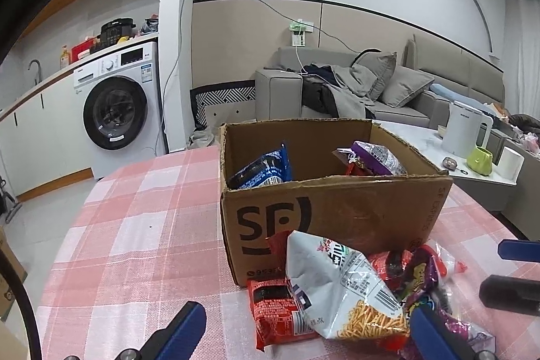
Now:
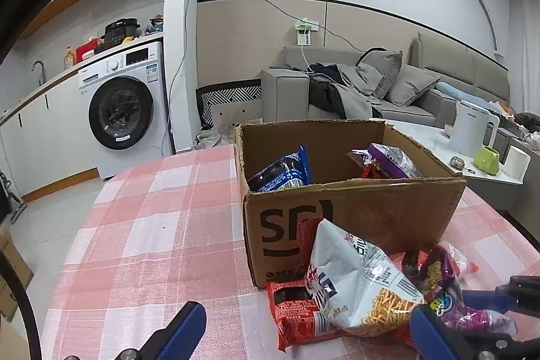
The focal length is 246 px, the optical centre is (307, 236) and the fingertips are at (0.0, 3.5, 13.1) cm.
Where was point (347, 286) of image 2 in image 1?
[322, 299]
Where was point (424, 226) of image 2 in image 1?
[409, 225]
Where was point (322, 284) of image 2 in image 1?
[297, 295]
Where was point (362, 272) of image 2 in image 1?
[340, 282]
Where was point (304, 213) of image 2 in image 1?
[282, 210]
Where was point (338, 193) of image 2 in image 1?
[316, 190]
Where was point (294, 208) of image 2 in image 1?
[271, 206]
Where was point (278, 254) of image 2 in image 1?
[257, 252]
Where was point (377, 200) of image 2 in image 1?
[357, 198]
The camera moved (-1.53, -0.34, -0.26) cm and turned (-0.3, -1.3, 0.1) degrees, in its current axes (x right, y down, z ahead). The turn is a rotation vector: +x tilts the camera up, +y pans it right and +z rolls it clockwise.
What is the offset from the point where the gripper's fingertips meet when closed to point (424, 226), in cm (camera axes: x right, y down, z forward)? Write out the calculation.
In image 1: (409, 225)
Lens distortion: small
Without the rotation = (409, 225) rotated by (0.3, 1.3, -0.1) degrees = (416, 223)
Shift in x = 416 - 424 = -8 px, too small to triangulate
Depth ≈ 28.6 cm
Right of the camera ≈ 14.8 cm
Down from the camera ≈ -1.2 cm
Offset = (right, down, depth) - fingertips = (14.8, -1.2, 28.6) - (0.0, 3.5, 13.1) = (14.8, -4.7, 15.5) cm
Would closing now pinch that exact spot? no
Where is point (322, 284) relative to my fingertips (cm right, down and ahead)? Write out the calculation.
In image 1: (297, 295)
Lens distortion: small
Without the rotation = (297, 295) rotated by (0.3, 1.3, -0.1) degrees = (303, 294)
Shift in x = 303 - 322 = -19 px
Pixels from centre = 303 - 307 = -4 px
Depth = (focal length · move right - pixels from centre · move ahead) / shift = (246 · (-1.53) - (-4) · (-0.26)) / (-19) = (-376.38 - 1.04) / (-19) = -377.42 / (-19) = 19.9 cm
Right of the camera = (x - centre x) · depth / focal length = (322 - 307) · 19.9 / 246 = 1.2 cm
Down from the camera = (y - centre y) · depth / focal length = (284 - 236) · 19.9 / 246 = 3.9 cm
Offset = (right, down, depth) - fingertips = (1.2, 3.9, 19.9) - (0.0, 3.5, 13.1) = (1.2, 0.4, 6.8) cm
Would closing now pinch that exact spot? no
